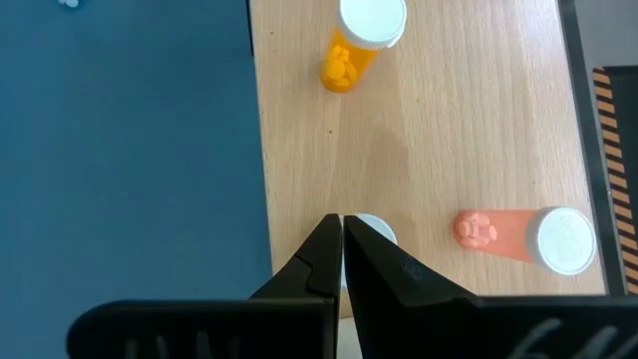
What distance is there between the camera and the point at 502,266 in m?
0.185

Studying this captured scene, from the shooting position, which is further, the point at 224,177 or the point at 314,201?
the point at 224,177

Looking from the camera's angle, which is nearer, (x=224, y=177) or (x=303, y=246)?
(x=303, y=246)

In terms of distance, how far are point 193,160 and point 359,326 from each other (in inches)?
10.35

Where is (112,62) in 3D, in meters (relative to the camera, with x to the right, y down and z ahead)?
(-0.195, -0.110, 0.305)

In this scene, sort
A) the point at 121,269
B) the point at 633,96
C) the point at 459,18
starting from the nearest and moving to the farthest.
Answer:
the point at 459,18
the point at 121,269
the point at 633,96

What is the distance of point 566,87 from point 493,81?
0.050 m

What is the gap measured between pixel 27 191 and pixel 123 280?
0.379ft

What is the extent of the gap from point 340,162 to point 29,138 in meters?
0.296

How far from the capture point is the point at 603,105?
1398mm

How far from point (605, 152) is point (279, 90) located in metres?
1.736

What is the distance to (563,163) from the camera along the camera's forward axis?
196 mm

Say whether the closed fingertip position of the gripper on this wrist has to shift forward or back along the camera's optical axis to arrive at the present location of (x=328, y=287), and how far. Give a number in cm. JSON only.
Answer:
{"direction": "back", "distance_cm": 4.8}

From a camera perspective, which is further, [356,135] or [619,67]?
[619,67]

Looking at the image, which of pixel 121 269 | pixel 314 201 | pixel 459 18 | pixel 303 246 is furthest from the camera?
pixel 121 269

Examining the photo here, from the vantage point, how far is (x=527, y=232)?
0.415 feet

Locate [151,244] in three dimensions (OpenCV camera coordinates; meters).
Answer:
(-0.153, 0.062, 0.296)

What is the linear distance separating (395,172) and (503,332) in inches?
5.87

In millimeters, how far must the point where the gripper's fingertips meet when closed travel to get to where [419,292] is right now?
50

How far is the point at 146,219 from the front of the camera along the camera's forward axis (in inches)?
11.69

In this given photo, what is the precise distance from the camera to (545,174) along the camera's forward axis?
0.194 m

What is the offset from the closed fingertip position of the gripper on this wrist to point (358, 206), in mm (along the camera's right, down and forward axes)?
(12, -3, 67)

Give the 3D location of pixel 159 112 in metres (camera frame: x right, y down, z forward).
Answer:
(-0.151, -0.062, 0.307)

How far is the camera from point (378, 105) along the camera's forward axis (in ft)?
0.600

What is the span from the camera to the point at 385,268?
2.73 inches

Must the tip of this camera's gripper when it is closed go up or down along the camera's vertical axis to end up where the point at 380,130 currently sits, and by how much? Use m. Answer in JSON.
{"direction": "up", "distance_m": 0.045}

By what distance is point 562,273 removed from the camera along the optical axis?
122 millimetres
